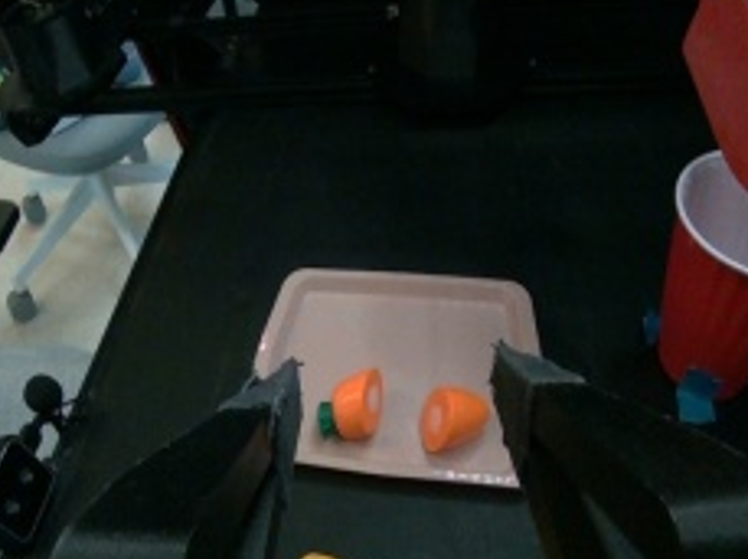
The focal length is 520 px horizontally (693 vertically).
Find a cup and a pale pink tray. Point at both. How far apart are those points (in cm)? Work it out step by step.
Cup: at (726, 315), depth ~ 29.8 cm
Pale pink tray: at (422, 331), depth ~ 41.8 cm
Gap in the image plane ~ 16.8 cm
Depth gap = 41.8 - 29.8 = 12.0 cm
Straight-line distance = sqrt(gap in the image plane**2 + depth gap**2) = sqrt(16.8**2 + 12.0**2) = 20.6 cm
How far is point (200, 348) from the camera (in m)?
0.426
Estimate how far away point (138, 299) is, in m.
0.465
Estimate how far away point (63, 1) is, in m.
0.648
